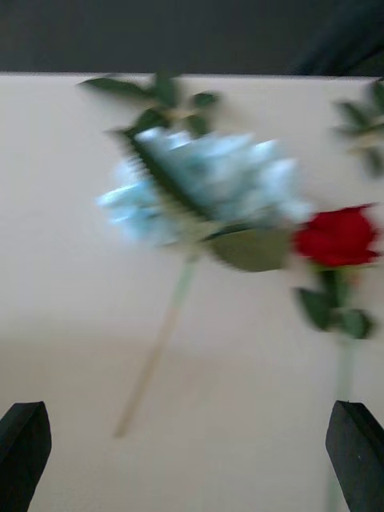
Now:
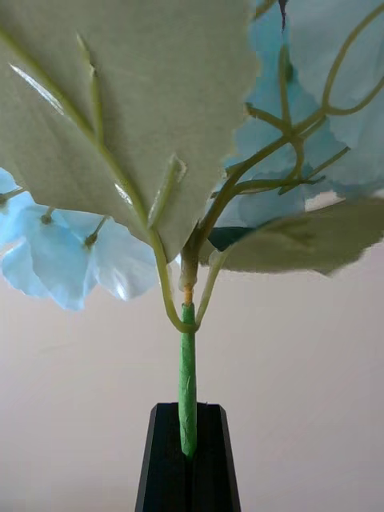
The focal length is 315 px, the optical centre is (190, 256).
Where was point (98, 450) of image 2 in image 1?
[46, 296]
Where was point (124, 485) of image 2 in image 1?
[65, 323]
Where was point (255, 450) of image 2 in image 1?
[169, 308]
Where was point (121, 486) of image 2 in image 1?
[62, 324]
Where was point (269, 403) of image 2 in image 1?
[184, 278]
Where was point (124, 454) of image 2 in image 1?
[68, 301]
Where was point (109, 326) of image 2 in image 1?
[68, 204]
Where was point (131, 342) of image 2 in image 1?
[86, 220]
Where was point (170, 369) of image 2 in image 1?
[115, 244]
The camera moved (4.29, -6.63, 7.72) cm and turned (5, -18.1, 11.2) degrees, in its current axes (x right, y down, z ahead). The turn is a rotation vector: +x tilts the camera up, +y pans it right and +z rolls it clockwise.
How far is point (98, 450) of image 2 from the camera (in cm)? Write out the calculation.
Same point in image 1: (46, 296)
Lens distortion: small
With the camera's turn undone = (46, 296) rotated by (-5, 18.1, -11.2) degrees = (164, 336)
Parallax in y = 336 - 450 = -114 px
Pixels from centre = 336 - 256 = 80 px
Depth = (focal length × move down - pixels from centre × move ahead) / parallax = (315 × (-6.63) - 80 × 7.72) / (-114) = (-2088.45 - 617.6) / (-114) = -2706.05 / (-114) = 23.7 cm
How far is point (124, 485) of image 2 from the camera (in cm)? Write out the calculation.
Same point in image 1: (65, 323)
Lens distortion: too large to triangulate
Estimated depth ≈ 22.6 cm
